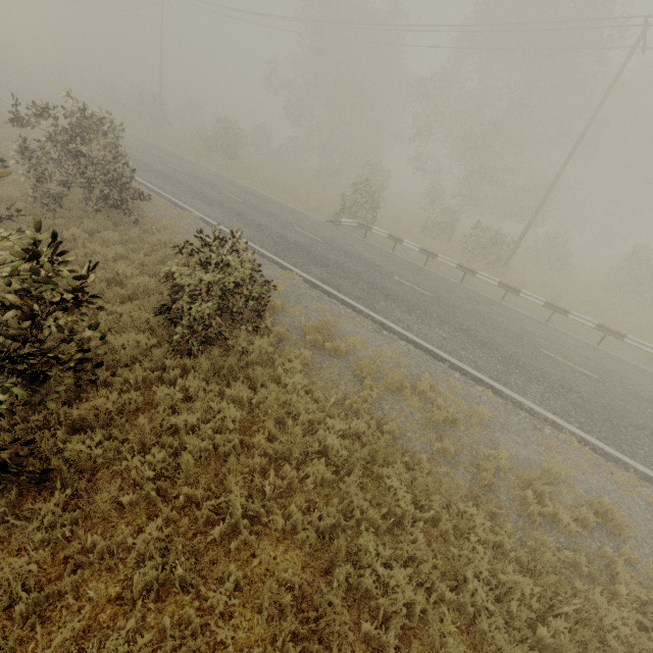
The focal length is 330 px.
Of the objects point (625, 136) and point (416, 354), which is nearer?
point (416, 354)

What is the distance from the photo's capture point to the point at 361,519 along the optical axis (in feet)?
16.4

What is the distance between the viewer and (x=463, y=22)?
25.9 meters

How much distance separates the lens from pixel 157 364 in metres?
6.51

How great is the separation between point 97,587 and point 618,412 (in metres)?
11.8

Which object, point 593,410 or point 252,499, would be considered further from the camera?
point 593,410

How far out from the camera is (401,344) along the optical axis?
377 inches

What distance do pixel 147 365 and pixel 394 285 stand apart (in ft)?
30.5

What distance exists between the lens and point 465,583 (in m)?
4.45

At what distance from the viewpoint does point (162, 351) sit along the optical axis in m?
6.56

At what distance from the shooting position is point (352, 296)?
11.2 metres

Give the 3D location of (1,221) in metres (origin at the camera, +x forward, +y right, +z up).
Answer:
(9.23, -9.19, 2.96)

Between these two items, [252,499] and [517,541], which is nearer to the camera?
[252,499]

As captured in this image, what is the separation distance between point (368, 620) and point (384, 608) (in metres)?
0.32

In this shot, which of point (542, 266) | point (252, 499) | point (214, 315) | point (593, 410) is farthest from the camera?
point (542, 266)

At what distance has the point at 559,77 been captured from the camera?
2112 centimetres

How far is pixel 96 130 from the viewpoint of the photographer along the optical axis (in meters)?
10.5

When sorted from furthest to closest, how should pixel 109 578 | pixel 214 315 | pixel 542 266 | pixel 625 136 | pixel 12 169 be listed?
pixel 625 136 → pixel 542 266 → pixel 12 169 → pixel 214 315 → pixel 109 578

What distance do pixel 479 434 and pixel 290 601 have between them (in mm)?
5024

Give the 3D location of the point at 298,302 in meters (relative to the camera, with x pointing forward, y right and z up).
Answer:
(10.23, -0.88, 0.75)

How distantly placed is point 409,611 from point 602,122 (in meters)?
30.7
